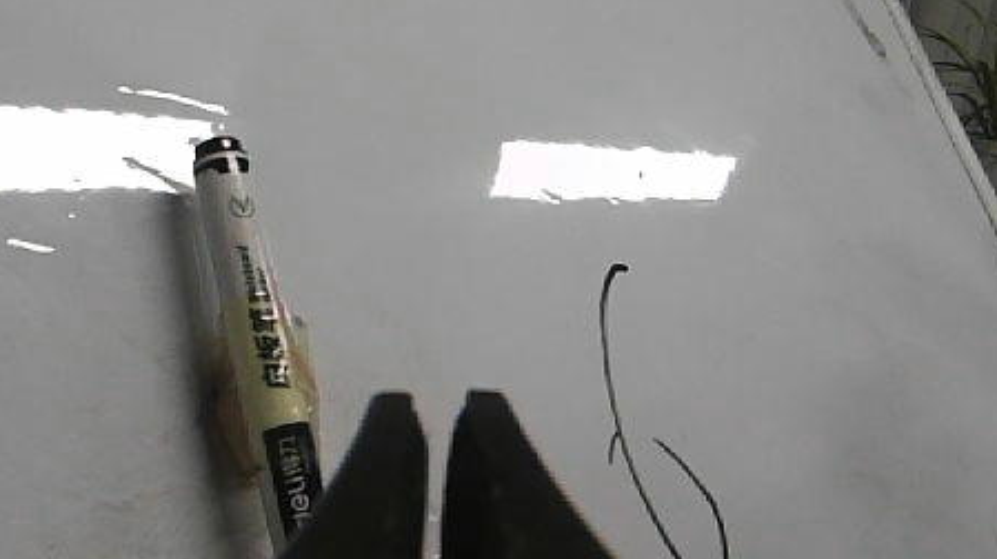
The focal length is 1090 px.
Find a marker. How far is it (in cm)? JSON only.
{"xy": [260, 342], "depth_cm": 27.3}
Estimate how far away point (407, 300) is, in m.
0.331
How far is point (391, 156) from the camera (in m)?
0.361
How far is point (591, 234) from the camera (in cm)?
39.8
